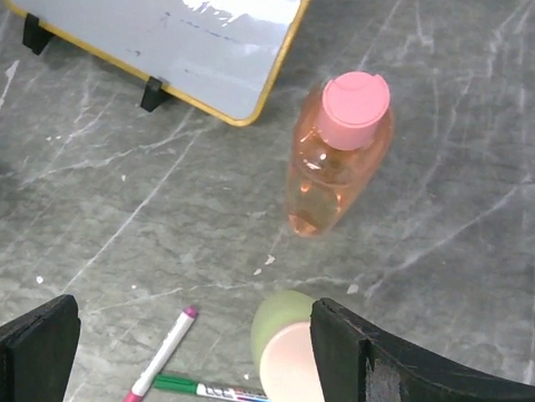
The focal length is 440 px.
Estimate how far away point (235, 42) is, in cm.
37.1
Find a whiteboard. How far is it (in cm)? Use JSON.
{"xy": [214, 42], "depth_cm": 37.8}
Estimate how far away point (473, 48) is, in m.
0.399
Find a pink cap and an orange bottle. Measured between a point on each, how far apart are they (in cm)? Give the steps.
Pink cap: pixel (356, 98), depth: about 20.5 cm
Orange bottle: pixel (344, 126), depth: about 20.5 cm
Gap across the image: about 1.4 cm
Depth gap = 20.5 - 20.5 = 0.0 cm
Total distance = sqrt(gap across the image^2 + depth gap^2) = sqrt(1.4^2 + 0.0^2) = 1.4 cm
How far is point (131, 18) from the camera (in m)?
0.398
